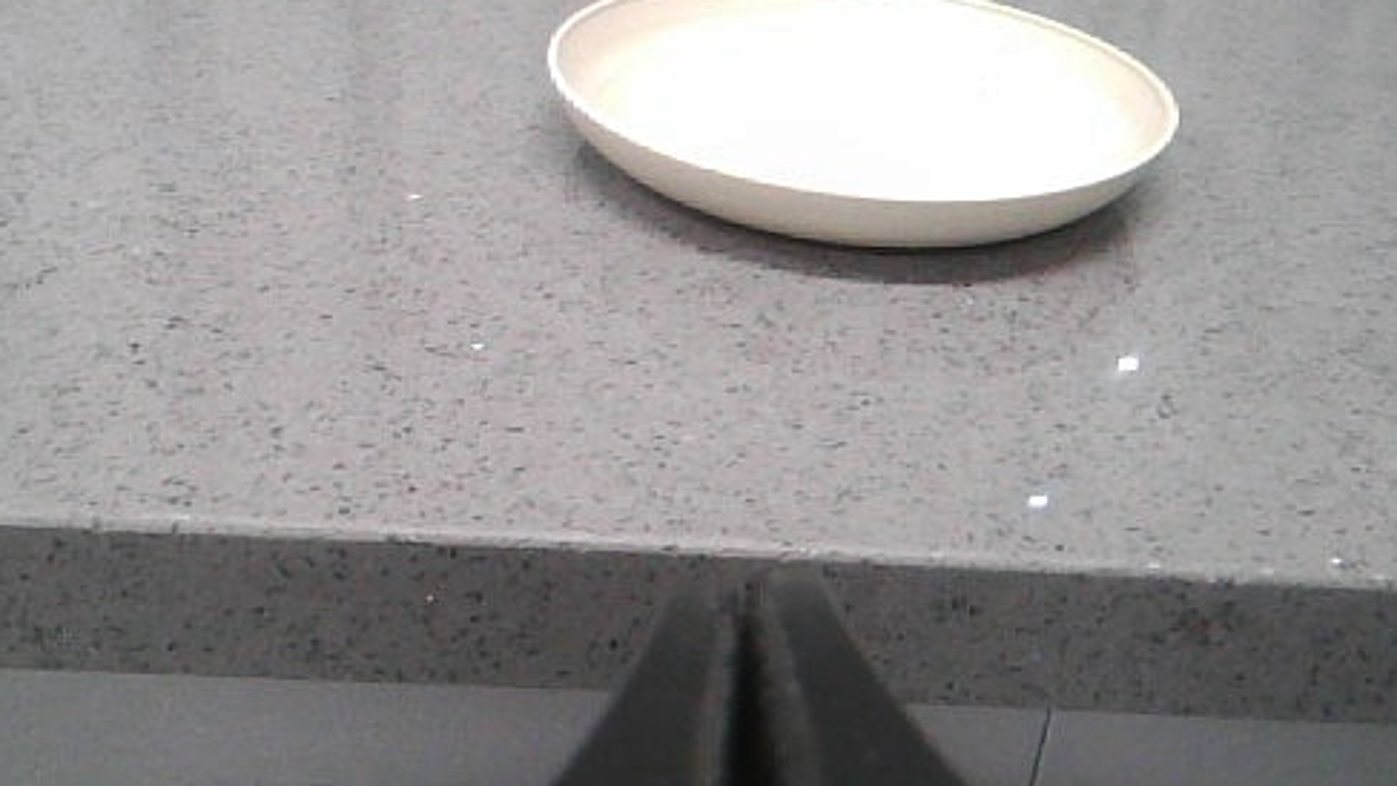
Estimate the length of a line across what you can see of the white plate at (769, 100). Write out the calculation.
Physical size ≈ 18.4 cm
Opposite edges: (552, 73), (1161, 150)
Size in the image = √((1161 − 552)² + (150 − 73)²) = 614 px
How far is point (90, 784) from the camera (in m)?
0.314
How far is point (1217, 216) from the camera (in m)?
0.438
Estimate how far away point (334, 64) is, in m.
0.496
